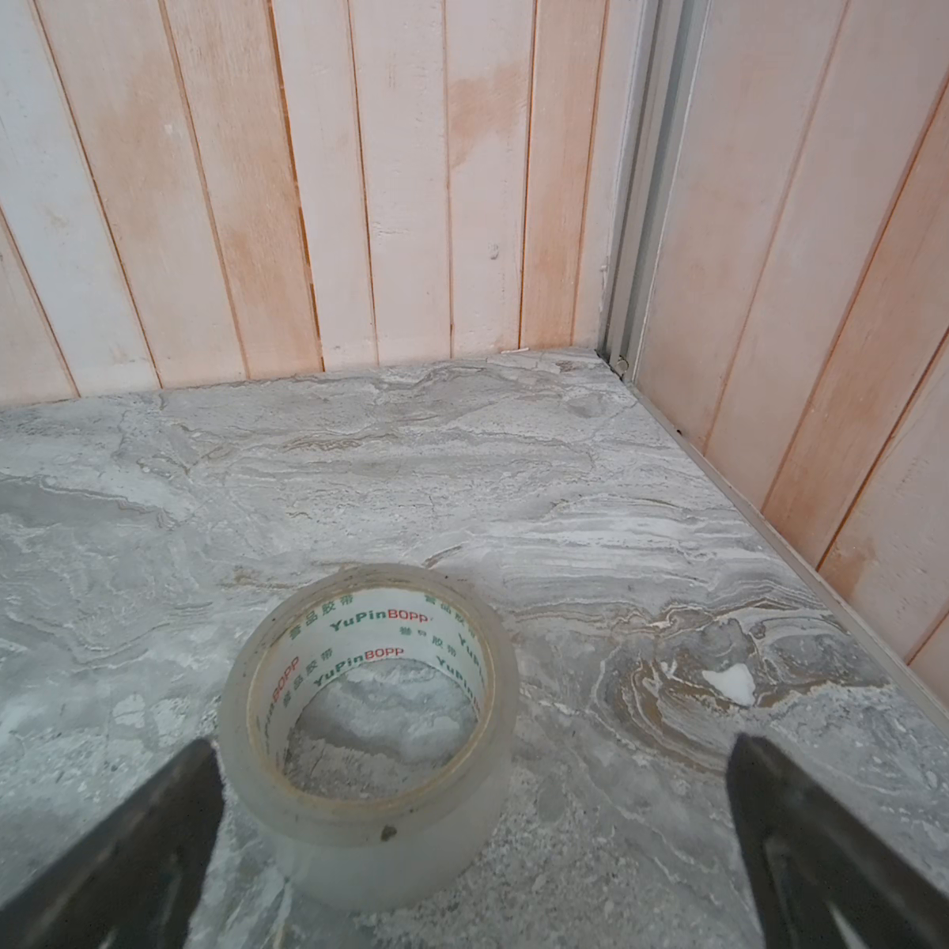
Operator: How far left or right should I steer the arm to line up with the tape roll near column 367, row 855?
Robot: My estimate is 3.2 cm to the left.
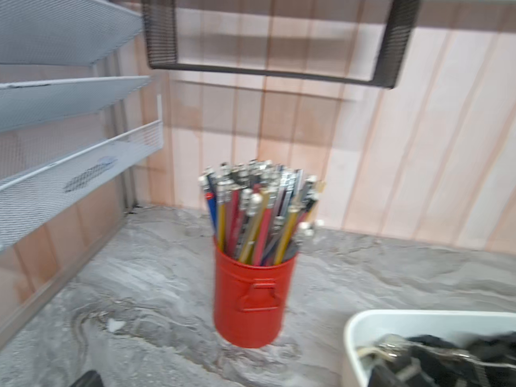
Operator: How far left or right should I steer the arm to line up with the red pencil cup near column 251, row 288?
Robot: My estimate is 1.5 cm to the right.
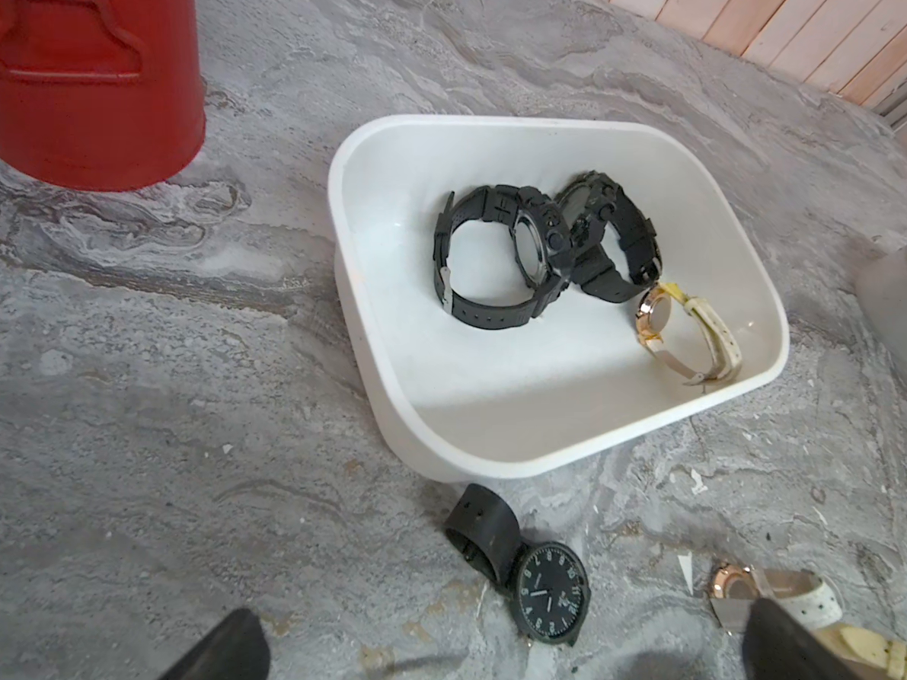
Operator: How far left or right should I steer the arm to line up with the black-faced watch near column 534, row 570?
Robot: My estimate is 1.4 cm to the right.
